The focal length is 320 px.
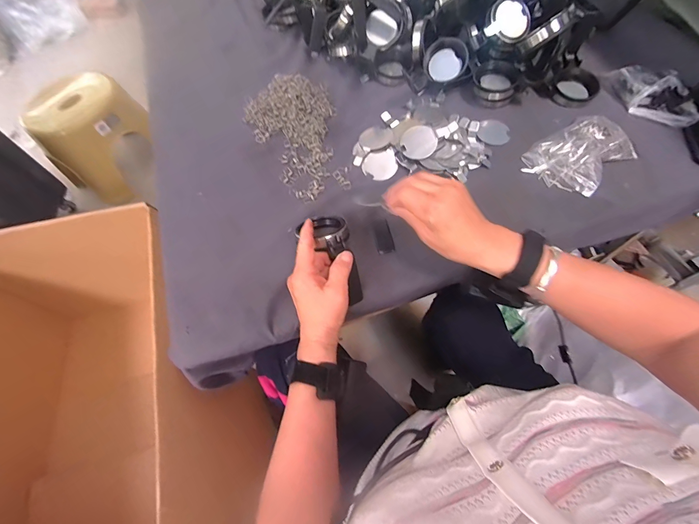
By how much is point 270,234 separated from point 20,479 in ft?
2.718

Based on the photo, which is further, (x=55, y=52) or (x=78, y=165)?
(x=55, y=52)

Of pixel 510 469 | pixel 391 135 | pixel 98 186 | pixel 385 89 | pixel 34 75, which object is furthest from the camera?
pixel 34 75

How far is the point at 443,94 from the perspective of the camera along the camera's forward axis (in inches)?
21.62

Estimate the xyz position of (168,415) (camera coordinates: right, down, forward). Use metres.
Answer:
(-0.270, 0.228, 0.481)

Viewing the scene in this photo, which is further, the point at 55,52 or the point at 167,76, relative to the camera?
the point at 55,52

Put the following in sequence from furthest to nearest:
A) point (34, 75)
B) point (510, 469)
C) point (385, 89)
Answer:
point (34, 75), point (385, 89), point (510, 469)

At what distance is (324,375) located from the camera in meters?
0.338

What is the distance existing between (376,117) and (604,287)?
0.411 meters

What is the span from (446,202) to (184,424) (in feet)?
1.632

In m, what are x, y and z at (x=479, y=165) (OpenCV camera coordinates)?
(0.198, -0.148, 0.493)

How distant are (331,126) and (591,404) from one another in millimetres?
502

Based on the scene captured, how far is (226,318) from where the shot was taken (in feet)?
1.382

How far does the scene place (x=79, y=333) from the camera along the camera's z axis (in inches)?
34.45

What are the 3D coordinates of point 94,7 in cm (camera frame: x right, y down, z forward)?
(-128.3, -128.0, 162.8)

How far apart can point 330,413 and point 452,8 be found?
25.71 inches

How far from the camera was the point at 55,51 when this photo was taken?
151.0 cm

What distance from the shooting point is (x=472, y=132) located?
1.694 feet

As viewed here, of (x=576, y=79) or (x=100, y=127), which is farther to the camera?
(x=100, y=127)

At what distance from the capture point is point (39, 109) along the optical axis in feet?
3.081

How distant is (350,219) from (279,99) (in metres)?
0.238

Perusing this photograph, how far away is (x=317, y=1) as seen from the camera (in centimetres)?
56.9

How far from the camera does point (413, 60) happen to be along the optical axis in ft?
1.891
